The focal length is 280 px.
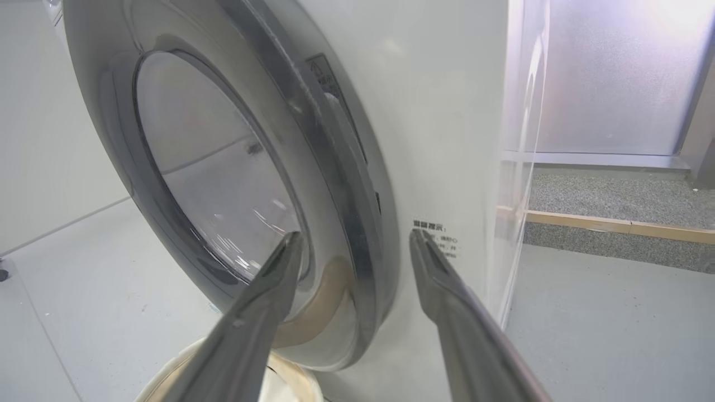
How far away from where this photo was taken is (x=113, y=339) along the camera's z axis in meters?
0.794

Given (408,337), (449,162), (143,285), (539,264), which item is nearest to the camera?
(449,162)

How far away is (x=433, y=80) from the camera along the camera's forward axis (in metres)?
0.148

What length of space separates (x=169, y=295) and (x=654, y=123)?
5.512 ft

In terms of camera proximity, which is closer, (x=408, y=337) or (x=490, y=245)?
(x=490, y=245)

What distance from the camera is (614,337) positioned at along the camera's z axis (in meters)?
0.568

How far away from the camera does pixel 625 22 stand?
0.720 metres

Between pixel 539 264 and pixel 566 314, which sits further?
pixel 539 264

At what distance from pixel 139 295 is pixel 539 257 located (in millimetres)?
1347

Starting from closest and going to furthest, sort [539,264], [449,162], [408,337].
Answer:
1. [449,162]
2. [408,337]
3. [539,264]

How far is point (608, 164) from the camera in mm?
885

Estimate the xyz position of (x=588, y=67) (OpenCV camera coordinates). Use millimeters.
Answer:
(727, -413, 819)

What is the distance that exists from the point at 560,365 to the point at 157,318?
3.555 ft

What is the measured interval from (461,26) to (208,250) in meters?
0.462

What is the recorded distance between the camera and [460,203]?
173mm

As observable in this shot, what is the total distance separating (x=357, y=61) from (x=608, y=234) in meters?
0.927

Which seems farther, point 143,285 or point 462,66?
point 143,285

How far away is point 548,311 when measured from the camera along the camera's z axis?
0.655 m

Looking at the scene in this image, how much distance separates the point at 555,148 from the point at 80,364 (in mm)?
1660

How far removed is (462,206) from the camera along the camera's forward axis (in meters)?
0.173

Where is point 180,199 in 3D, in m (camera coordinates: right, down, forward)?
(-0.277, -0.001, 0.434)

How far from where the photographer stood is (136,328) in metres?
0.815

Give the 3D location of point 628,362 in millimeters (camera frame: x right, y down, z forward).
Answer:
(555, 329, 520)
